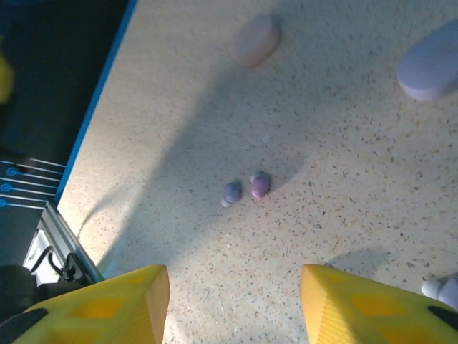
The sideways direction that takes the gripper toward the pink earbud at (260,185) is right.
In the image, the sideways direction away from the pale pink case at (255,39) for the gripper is left.
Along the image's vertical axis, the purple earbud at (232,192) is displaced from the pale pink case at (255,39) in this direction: down.
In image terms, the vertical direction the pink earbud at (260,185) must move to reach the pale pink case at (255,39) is up.
